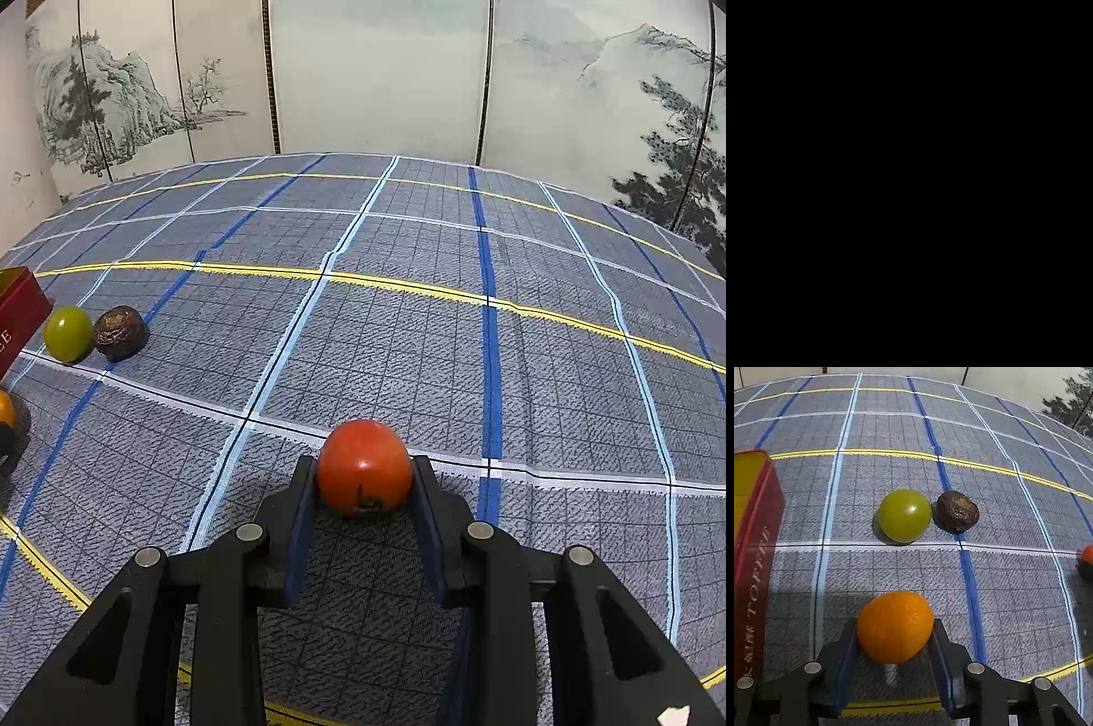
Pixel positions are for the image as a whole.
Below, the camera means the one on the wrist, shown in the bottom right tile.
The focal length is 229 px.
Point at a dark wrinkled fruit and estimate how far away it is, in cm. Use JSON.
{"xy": [958, 515], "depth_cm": 16.0}
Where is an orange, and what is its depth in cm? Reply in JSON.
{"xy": [895, 627], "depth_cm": 9.8}
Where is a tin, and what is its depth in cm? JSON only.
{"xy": [751, 595], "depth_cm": 11.0}
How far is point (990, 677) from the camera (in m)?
0.07
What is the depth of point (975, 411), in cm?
31.4
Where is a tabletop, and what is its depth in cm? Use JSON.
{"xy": [1022, 521], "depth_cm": 19.6}
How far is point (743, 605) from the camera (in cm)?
9.9
